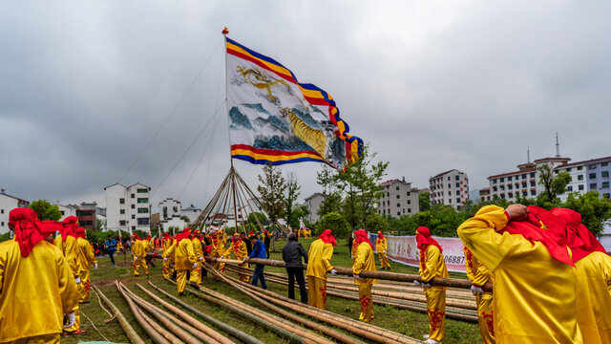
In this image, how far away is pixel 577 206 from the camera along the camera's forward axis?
2398 centimetres

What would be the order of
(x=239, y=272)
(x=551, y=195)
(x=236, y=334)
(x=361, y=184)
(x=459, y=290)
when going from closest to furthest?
(x=236, y=334) → (x=459, y=290) → (x=239, y=272) → (x=361, y=184) → (x=551, y=195)

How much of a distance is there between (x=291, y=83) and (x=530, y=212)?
14.3 meters

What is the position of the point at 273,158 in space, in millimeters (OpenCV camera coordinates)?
(-1394, -604, 15875)

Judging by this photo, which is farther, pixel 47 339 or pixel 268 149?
pixel 268 149

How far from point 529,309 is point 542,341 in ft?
0.86

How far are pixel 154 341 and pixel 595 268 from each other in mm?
6351

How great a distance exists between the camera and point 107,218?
61.4 metres

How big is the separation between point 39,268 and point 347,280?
914 centimetres

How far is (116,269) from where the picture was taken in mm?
19484

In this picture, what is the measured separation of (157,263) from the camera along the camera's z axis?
24.2 meters

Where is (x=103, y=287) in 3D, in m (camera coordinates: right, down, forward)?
(-7.23, 4.12, 13.04)

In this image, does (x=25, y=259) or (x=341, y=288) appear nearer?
(x=25, y=259)

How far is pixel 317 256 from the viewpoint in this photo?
8.27 metres

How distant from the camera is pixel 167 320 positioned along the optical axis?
677 cm

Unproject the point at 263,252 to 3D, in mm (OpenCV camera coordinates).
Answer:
(-1335, 2536, 11445)

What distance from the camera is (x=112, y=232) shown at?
53.3m

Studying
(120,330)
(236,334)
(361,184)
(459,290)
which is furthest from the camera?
(361,184)

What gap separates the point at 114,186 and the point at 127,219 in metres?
6.15

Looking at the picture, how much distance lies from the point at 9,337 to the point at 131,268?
1783cm

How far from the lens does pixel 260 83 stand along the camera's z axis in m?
15.6

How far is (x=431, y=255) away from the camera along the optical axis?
249 inches

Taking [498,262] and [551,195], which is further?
[551,195]
